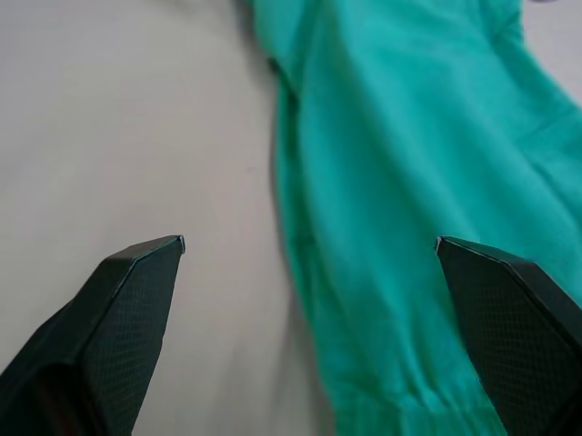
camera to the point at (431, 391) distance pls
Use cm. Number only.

11.8

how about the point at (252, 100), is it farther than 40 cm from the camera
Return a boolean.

false

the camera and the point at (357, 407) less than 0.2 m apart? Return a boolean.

true

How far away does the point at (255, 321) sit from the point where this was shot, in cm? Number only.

14.2

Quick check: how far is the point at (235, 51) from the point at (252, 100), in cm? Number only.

4.4

